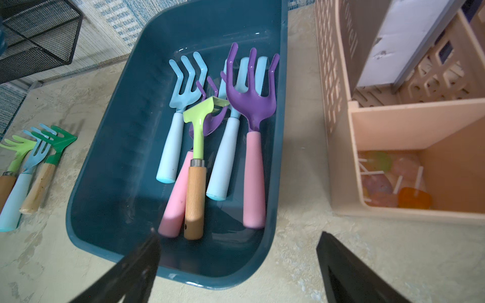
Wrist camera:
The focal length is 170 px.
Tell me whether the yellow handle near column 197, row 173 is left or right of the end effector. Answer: left
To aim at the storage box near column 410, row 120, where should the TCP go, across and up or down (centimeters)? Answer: right 12.3, up 5.1
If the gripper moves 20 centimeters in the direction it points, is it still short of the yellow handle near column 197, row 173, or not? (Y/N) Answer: N.
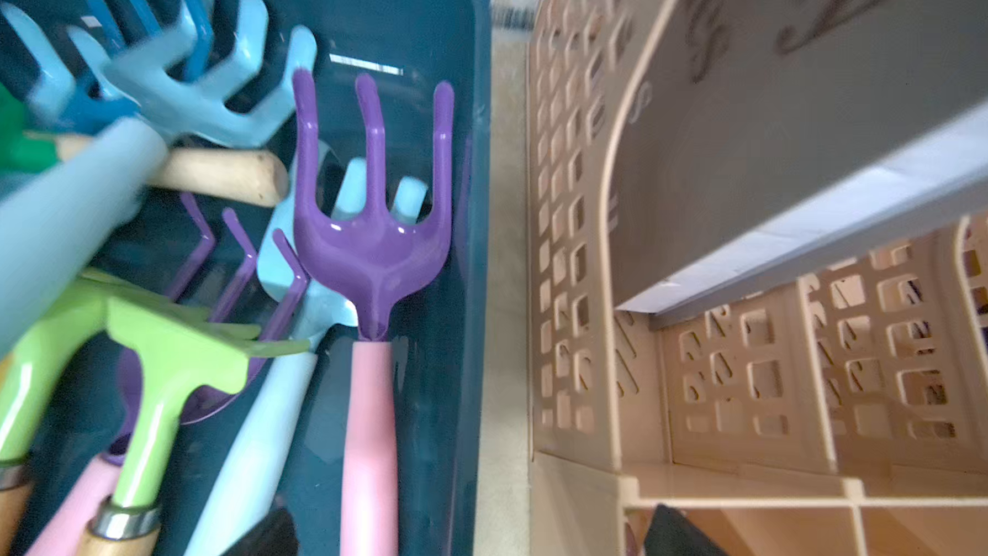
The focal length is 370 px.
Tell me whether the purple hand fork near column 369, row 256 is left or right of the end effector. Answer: left
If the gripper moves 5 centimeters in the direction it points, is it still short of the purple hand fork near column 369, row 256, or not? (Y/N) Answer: Y.
